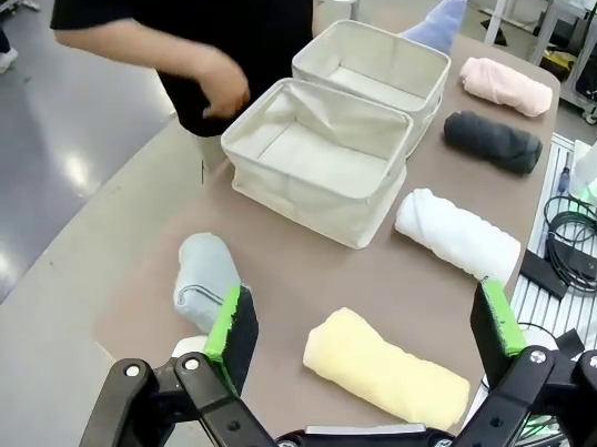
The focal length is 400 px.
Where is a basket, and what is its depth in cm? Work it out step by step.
Pixel: (316, 152)
Endpoints: (240, 115), (397, 190)
Size in the image = √((397 - 240)² + (190 - 115)²) = 174 px
Real size ≈ 31.9 cm
Distance = focal length · real size / size in the image = 400 · 31.9 / 174 = 73.3 cm
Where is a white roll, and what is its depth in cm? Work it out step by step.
Pixel: (462, 239)
Endpoints: (400, 204), (514, 268)
Size in the image = √((514 - 400)² + (268 - 204)²) = 131 px
Real size ≈ 21.6 cm
Distance = focal length · real size / size in the image = 400 · 21.6 / 131 = 66.0 cm
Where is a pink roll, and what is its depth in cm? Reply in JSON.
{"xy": [486, 80], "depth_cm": 90.3}
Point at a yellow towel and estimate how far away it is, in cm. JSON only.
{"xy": [346, 352], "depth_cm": 51.1}
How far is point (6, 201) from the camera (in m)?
1.623
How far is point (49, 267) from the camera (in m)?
1.442
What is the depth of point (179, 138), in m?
1.984
